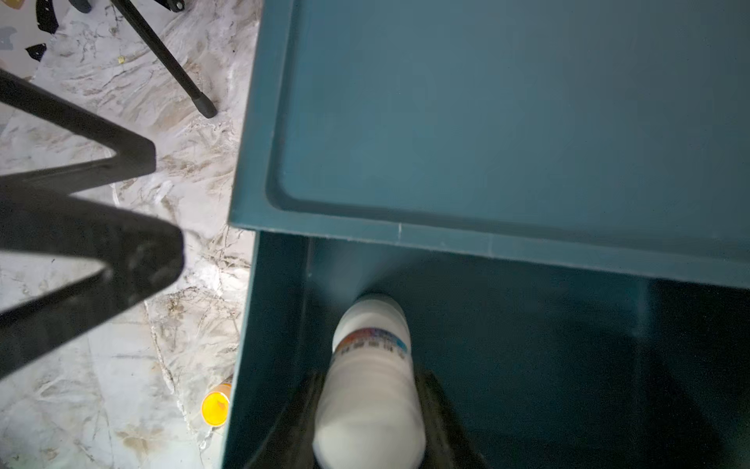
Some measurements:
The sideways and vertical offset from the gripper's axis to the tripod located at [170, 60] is 21.0 centimetres left and 11.5 centimetres up.
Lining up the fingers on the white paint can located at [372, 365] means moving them 0.0 centimetres right and 1.8 centimetres up.
